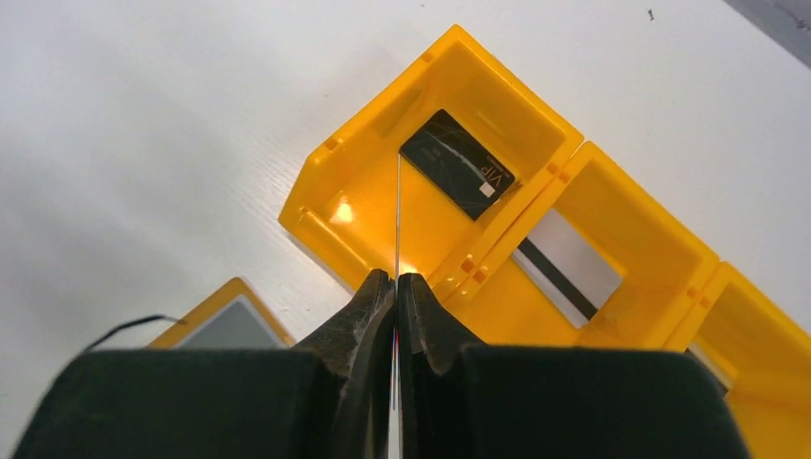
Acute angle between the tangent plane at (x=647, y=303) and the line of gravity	2 degrees
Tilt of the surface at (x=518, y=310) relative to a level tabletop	1 degree
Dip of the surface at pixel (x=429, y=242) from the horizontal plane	0 degrees
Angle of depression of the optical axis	77 degrees
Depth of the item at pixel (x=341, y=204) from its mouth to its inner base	77 mm
